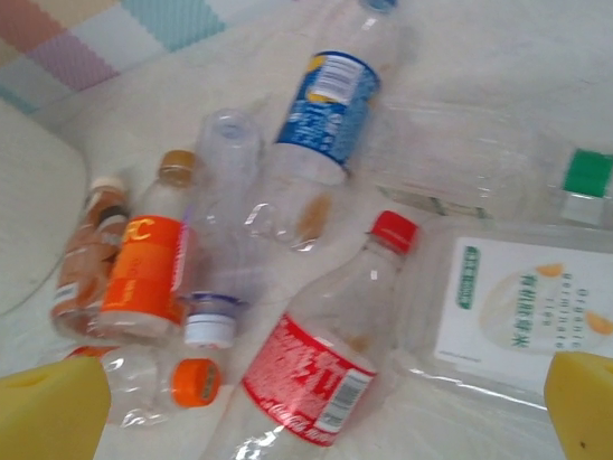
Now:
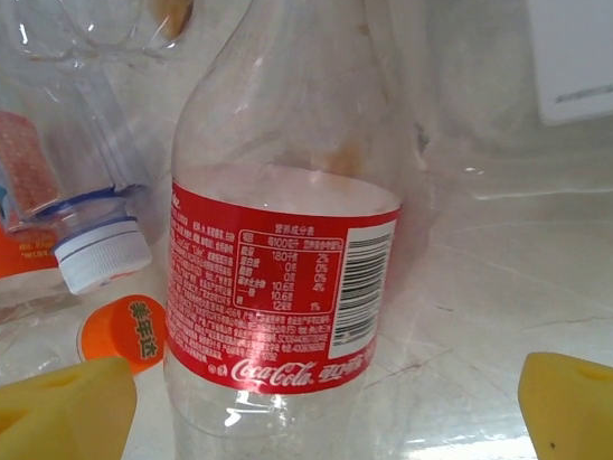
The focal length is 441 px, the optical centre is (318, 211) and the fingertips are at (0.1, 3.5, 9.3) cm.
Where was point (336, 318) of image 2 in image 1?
[327, 406]
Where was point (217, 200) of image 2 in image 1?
[304, 331]
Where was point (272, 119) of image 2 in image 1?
[340, 308]
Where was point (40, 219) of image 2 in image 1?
[193, 298]
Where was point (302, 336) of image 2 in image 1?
[310, 406]
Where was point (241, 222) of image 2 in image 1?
[311, 344]
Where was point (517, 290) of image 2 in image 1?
[417, 449]
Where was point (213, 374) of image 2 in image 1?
[261, 405]
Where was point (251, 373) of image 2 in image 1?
[281, 411]
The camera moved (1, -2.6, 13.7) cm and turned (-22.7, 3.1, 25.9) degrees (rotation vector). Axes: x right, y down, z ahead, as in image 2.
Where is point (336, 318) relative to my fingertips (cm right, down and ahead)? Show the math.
Match in image 1: (327, 406)
Lens distortion: small
Corrected for the turn = (327, 406) rotated by (22.7, -3.1, -25.9) degrees = (344, 209)
Parallax in y = 209 - 318 = -109 px
Pixels from centre = 209 - 211 = -2 px
Depth = (focal length * move down - pixels from centre * move ahead) / parallax = (441 * (-2.6) - (-2) * 13.7) / (-109) = (-1146.6 - (-27.4)) / (-109) = -1119.2 / (-109) = 10.3 cm
Right of the camera = (x - centre x) * depth / focal length = (336 - 318) * 10.3 / 441 = 0.4 cm
Down from the camera = (y - centre y) * depth / focal length = (318 - 211) * 10.3 / 441 = 2.5 cm
From the fingertips = (right, down, depth) - fingertips = (0.4, 2.5, 10.3) - (0.1, 3.5, 9.3) = (0.3, -1.0, 1.0) cm
Would closing now pinch that exact spot? maybe
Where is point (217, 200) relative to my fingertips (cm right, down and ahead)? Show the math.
Match in image 1: (304, 331)
Lens distortion: small
Corrected for the turn = (304, 331) rotated by (22.7, -3.1, -25.9) degrees = (295, 158)
Parallax in x = 295 - 217 = 78 px
Pixels from centre = 295 - 318 = -23 px
Depth = (focal length * move right - pixels from centre * move ahead) / parallax = (441 * 1 - (-23) * 13.7) / 78 = (441 - (-315.1)) / 78 = 756.1 / 78 = 9.7 cm
Right of the camera = (x - centre x) * depth / focal length = (217 - 318) * 9.7 / 441 = -2.2 cm
Down from the camera = (y - centre y) * depth / focal length = (200 - 211) * 9.7 / 441 = -0.2 cm
From the fingertips = (right, down, depth) - fingertips = (-2.2, -0.2, 9.7) - (0.1, 3.5, 9.3) = (-2.3, -3.7, 0.4) cm
Would closing now pinch that exact spot? no
